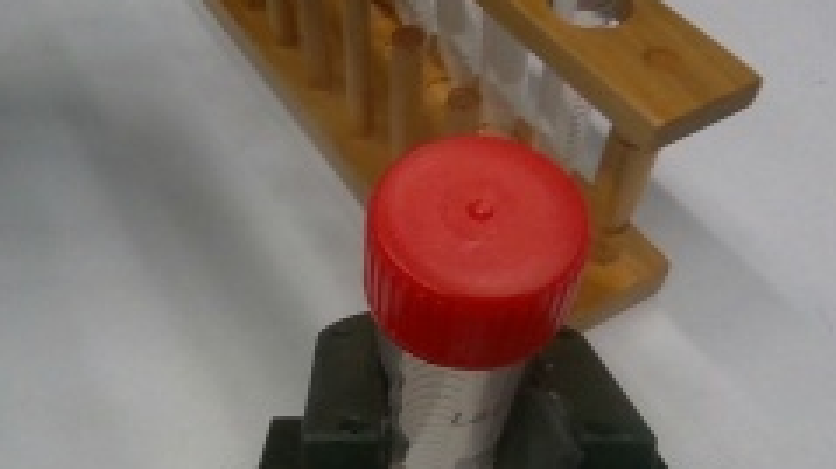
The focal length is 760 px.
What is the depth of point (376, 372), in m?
0.087
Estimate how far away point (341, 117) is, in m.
0.282
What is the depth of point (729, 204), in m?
0.277
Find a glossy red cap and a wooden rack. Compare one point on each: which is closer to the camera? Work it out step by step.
Glossy red cap: at (477, 215), depth ≈ 6.8 cm
Wooden rack: at (662, 64), depth ≈ 18.7 cm
Depths: 6.8 < 18.7
Closer: glossy red cap
